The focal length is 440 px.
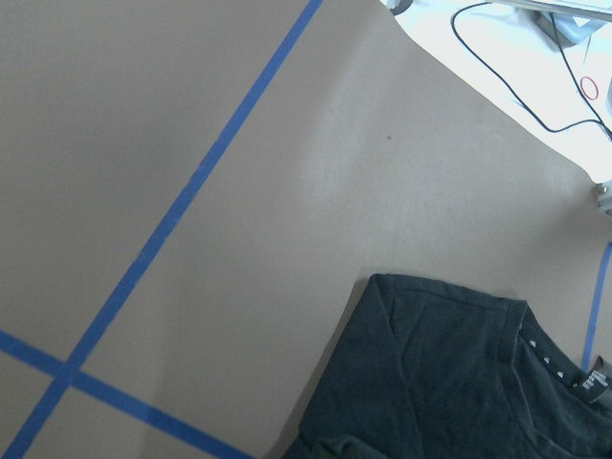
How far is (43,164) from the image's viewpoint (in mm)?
291

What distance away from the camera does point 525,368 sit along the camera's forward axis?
0.395 meters

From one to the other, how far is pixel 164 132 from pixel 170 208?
5.9cm

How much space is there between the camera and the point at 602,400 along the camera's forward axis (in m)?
0.417

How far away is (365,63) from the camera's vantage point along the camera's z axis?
41.6 cm

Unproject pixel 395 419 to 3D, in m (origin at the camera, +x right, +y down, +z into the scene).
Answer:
(0.067, 0.141, 0.335)

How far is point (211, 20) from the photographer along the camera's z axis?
36.4cm

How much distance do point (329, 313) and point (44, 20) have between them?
29.6cm

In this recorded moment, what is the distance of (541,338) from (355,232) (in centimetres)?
20.9

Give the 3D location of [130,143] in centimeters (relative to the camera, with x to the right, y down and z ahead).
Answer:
(-12.5, -6.3, 31.5)

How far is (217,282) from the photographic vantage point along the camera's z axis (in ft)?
1.032

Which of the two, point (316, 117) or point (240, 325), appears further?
point (316, 117)

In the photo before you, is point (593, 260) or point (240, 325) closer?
point (240, 325)

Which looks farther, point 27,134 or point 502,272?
point 502,272

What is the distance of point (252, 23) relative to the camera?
0.379 meters

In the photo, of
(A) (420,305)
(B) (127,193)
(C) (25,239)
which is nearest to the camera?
(C) (25,239)

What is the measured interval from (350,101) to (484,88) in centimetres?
32.3

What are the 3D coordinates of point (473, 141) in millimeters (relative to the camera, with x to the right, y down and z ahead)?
(168, -91, 446)

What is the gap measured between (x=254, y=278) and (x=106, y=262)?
0.329 feet

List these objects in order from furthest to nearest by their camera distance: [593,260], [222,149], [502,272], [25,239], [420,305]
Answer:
1. [593,260]
2. [502,272]
3. [420,305]
4. [222,149]
5. [25,239]

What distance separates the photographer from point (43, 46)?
0.309 metres

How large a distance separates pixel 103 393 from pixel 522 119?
628 millimetres

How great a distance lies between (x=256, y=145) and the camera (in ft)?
1.156
